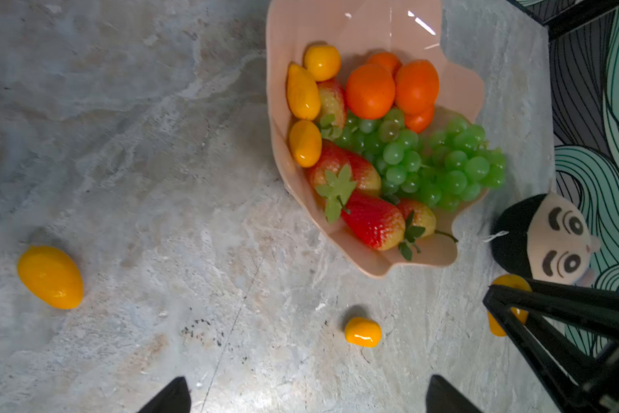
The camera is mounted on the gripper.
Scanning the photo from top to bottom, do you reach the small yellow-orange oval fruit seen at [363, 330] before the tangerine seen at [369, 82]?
no
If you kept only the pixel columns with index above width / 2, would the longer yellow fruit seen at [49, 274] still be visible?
no
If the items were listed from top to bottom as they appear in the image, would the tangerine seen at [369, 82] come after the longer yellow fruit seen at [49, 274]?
no
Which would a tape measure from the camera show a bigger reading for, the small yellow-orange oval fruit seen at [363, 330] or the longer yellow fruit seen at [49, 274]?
the small yellow-orange oval fruit
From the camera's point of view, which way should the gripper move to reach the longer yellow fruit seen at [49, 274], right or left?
left
